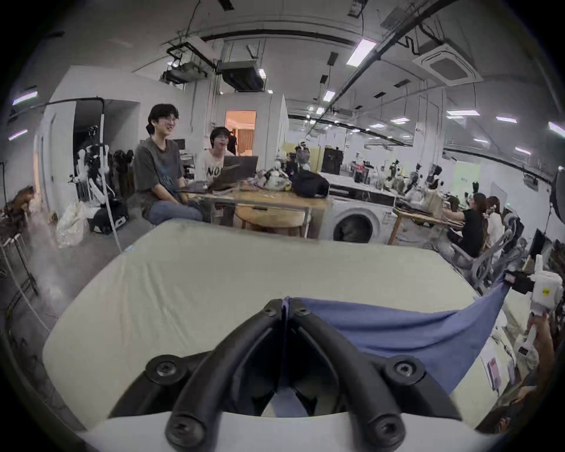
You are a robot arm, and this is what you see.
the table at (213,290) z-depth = 20 inches.
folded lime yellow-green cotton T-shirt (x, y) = Not in frame.
